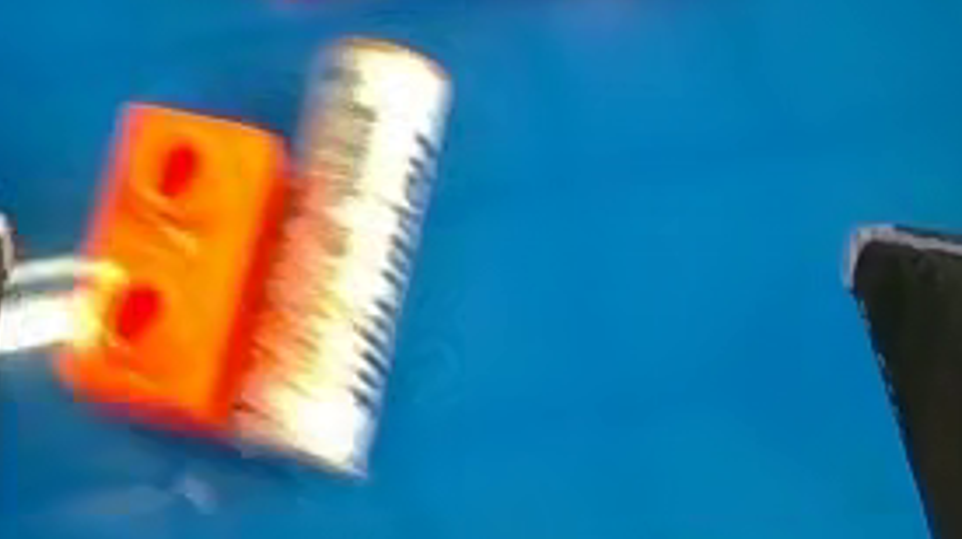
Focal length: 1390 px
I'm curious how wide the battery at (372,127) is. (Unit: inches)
about 0.6 inches
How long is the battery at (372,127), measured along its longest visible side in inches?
about 1.9 inches
